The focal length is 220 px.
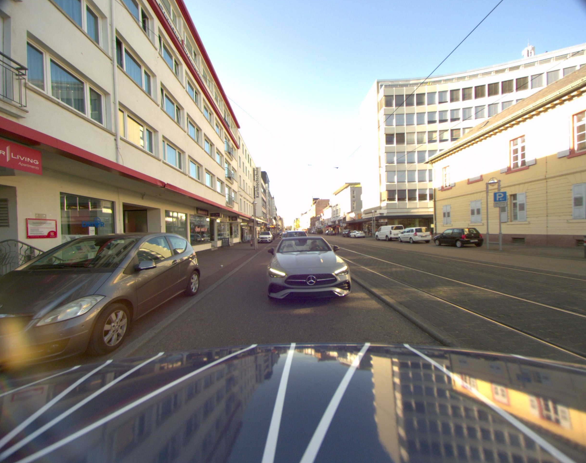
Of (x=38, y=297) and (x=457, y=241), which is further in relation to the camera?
(x=457, y=241)

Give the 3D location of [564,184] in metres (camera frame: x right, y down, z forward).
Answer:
(16.19, -2.79, 13.04)

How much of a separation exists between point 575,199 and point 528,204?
7.94 feet

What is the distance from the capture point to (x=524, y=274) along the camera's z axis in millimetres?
6986

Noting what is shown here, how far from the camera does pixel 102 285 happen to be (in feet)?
9.74

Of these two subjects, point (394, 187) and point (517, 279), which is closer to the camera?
point (517, 279)

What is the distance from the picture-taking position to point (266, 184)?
227 ft

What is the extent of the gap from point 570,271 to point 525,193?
420 inches

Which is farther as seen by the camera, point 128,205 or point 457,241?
point 457,241

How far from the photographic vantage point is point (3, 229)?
16.9ft

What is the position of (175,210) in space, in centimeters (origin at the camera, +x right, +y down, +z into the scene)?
(-682, -124, 1281)

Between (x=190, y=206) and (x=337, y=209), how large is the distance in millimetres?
65193

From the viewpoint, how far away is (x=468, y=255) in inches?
498

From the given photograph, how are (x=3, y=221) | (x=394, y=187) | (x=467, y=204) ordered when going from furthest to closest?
1. (x=394, y=187)
2. (x=467, y=204)
3. (x=3, y=221)

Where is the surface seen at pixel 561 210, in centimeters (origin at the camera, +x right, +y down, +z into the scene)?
(1626, -125, 1326)

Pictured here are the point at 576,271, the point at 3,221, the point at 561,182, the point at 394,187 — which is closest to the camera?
the point at 3,221

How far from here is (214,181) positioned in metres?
20.2

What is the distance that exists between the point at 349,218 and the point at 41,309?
62.4 metres

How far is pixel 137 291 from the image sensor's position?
3.44 m

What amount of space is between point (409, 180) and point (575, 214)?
26.1 metres

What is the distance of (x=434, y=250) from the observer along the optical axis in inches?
634

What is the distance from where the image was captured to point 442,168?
23.3 meters

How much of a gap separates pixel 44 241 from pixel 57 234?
383mm
